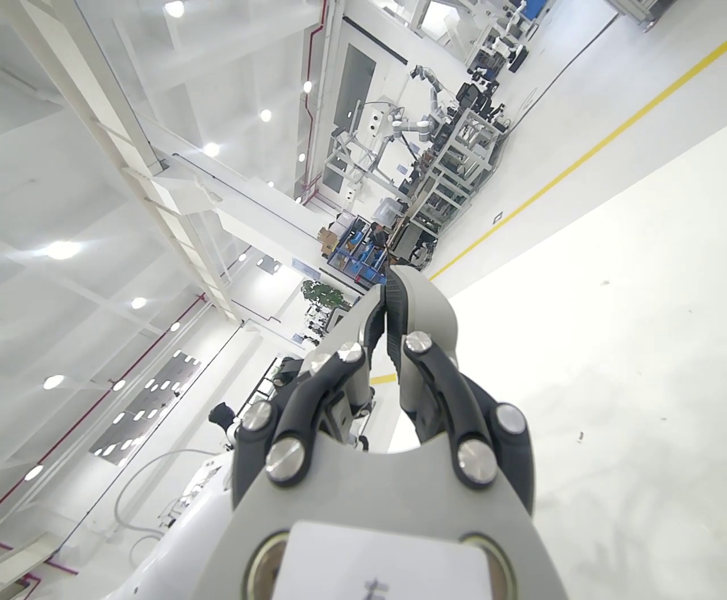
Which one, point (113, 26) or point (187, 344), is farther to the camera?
point (187, 344)

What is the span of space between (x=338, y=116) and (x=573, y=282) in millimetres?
6946

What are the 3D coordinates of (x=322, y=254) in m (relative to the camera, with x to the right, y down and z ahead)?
(-1.072, -0.453, 4.358)

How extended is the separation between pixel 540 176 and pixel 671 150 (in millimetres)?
1115

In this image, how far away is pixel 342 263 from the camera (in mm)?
4393

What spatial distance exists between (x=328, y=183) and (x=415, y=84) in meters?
2.964

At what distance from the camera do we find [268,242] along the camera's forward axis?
166.55 inches

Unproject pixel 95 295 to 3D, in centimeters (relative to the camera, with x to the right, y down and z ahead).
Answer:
(-465.2, 24.2, 405.9)

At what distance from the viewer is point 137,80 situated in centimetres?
280.4

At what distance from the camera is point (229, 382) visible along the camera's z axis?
6.026m

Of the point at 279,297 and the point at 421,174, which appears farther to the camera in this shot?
the point at 279,297

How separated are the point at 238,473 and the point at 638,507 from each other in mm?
321

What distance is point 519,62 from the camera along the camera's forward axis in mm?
4813

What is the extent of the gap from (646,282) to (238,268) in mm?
7375

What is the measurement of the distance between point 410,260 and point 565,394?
4.114 meters

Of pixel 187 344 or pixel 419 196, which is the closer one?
pixel 419 196

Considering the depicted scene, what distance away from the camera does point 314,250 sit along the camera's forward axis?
171.58 inches

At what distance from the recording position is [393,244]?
429.7 cm

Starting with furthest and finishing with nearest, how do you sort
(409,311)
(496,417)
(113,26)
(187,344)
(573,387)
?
(187,344), (113,26), (573,387), (409,311), (496,417)

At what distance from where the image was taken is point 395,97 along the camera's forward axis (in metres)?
5.277

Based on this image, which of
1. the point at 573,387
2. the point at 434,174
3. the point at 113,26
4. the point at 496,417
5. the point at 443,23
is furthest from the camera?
the point at 443,23

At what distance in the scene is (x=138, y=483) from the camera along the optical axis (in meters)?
4.567

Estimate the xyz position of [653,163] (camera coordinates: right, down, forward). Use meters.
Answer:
(1.351, -0.588, 1.277)
